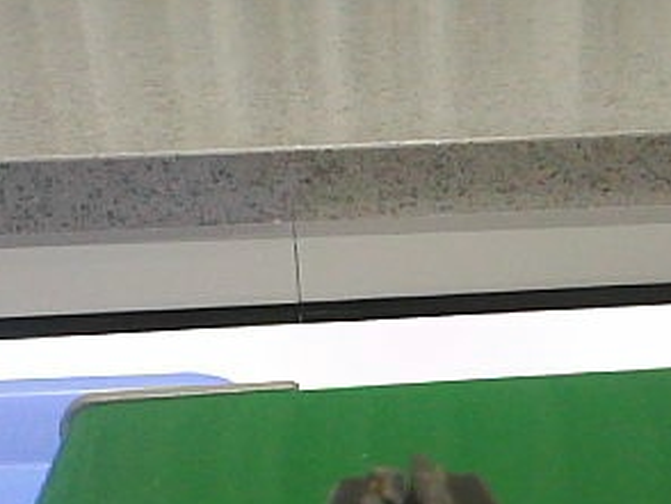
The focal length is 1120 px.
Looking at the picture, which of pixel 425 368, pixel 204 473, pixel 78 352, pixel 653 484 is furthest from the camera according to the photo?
pixel 78 352

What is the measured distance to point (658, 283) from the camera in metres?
0.58

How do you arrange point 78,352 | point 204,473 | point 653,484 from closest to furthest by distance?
point 653,484 → point 204,473 → point 78,352

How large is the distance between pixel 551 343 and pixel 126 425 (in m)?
0.24

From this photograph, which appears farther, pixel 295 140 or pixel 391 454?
pixel 295 140

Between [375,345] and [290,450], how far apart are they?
0.20 metres

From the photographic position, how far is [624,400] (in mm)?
359

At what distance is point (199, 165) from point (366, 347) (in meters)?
0.12

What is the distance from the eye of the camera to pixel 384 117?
584 millimetres

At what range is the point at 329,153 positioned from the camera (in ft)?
1.78

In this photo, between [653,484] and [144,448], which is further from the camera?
[144,448]

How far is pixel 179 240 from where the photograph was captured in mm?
570

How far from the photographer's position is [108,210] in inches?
21.90

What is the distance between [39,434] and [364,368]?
14.9 centimetres

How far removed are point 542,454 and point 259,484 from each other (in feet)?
0.28

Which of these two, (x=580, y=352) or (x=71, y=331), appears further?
(x=71, y=331)

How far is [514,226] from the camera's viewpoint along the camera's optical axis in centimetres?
56.4

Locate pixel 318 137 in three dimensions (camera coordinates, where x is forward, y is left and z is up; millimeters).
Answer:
(557, 8, 56)

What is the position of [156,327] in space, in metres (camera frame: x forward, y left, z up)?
(0.588, 0.093, -0.039)

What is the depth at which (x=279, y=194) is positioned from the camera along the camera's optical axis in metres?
0.55

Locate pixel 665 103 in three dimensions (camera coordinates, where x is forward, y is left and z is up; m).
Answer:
(0.581, -0.173, 0.078)

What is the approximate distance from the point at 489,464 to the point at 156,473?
0.332ft

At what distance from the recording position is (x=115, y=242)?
570 millimetres
